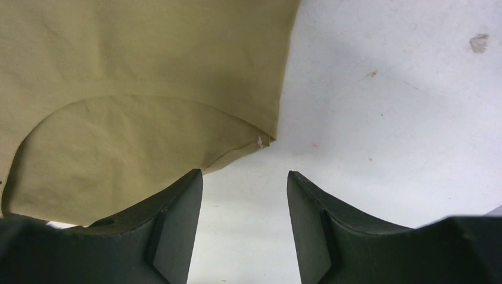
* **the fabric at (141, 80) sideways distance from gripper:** 4.7 cm left.
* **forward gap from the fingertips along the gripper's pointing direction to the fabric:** 1.7 cm.
